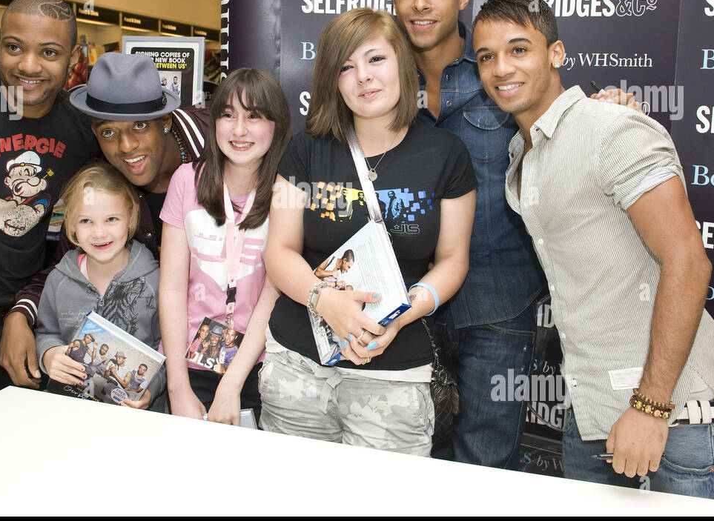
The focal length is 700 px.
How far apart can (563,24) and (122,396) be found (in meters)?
2.12

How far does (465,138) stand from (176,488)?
5.33 feet

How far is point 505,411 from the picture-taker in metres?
2.42

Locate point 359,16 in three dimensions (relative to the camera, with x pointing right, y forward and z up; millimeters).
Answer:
(8, 1934, 685)

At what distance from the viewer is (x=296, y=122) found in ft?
9.47

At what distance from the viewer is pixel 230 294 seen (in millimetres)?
2134

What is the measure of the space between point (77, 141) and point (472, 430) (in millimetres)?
1716

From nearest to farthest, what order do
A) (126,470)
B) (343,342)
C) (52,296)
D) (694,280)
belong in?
(126,470), (694,280), (343,342), (52,296)

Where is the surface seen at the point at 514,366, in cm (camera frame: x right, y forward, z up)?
(53, 241, -36)

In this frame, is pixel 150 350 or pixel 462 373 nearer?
pixel 150 350

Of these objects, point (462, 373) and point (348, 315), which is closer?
point (348, 315)

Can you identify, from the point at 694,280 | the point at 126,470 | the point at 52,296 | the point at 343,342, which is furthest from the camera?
the point at 52,296

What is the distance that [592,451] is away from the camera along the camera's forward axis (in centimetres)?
185

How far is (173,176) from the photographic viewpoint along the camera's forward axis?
223 centimetres

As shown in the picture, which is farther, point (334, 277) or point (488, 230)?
point (488, 230)

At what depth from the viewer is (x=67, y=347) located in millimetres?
2068

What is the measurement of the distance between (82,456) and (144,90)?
1.45m

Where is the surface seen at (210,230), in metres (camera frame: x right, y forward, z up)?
(-0.45, 2.12, 0.09)

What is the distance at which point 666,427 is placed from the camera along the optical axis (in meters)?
1.54

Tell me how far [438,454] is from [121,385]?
3.94 feet

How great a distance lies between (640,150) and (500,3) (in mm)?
616

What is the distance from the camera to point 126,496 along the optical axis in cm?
112

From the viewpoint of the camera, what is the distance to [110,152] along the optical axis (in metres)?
2.31
